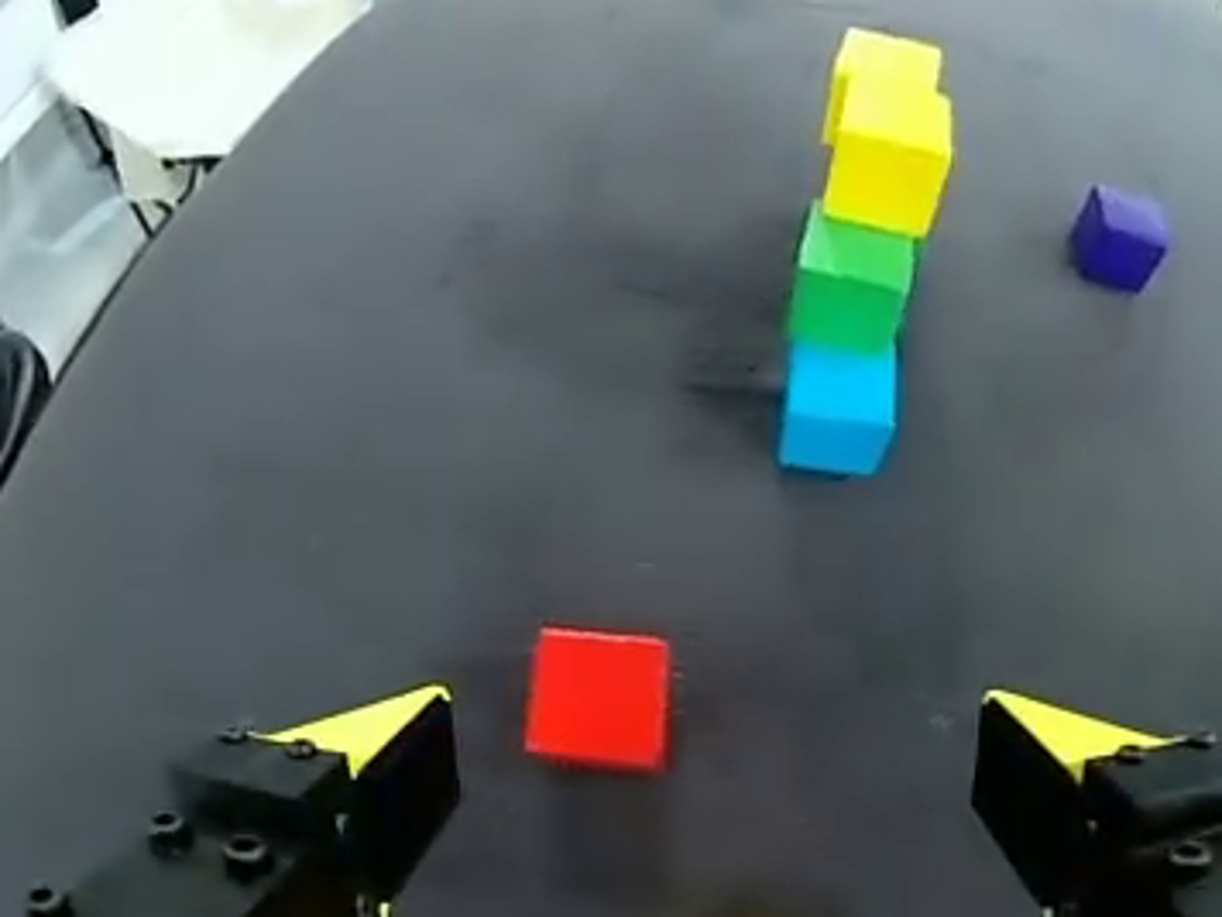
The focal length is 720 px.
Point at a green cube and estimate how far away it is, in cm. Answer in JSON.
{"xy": [852, 269], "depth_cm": 18.4}
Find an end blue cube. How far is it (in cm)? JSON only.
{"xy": [842, 396], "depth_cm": 20.0}
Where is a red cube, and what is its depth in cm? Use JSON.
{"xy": [598, 688], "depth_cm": 15.7}
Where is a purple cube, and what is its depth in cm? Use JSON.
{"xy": [1117, 242], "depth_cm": 25.2}
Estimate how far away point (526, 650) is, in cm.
19.1
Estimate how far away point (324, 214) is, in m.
0.28
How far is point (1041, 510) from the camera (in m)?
0.22
